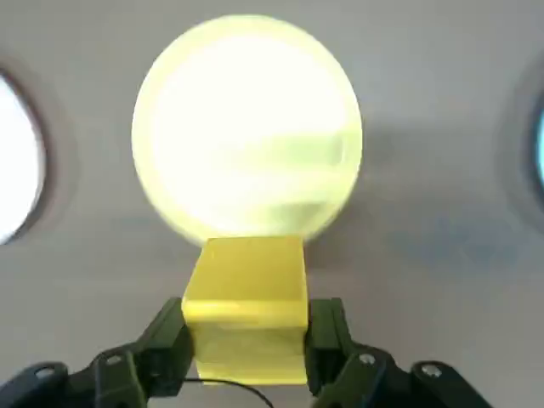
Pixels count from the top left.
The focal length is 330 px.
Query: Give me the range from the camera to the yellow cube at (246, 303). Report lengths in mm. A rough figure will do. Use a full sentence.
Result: From the viewpoint of this photo, the yellow cube at (246, 303) is 118 mm away.
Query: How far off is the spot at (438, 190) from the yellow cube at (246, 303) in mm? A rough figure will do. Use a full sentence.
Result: A straight line from the yellow cube at (246, 303) to the spot at (438, 190) would be 217 mm long.
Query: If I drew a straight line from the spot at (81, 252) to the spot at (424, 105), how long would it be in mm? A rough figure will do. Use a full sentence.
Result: Measured point to point, the spot at (81, 252) and the spot at (424, 105) are 336 mm apart.
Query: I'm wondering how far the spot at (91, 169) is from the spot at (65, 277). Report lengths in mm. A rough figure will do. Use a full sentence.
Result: The distance separating the spot at (65, 277) and the spot at (91, 169) is roughly 116 mm.
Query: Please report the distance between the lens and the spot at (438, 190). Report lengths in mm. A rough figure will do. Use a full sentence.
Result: The distance from the camera to the spot at (438, 190) is 272 mm.
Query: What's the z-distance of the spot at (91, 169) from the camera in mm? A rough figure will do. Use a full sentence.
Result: The camera's distance to the spot at (91, 169) comes out to 297 mm.
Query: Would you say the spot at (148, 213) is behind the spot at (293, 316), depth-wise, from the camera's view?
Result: yep
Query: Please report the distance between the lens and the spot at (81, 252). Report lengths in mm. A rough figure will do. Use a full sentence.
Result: The distance between the lens and the spot at (81, 252) is 317 mm.
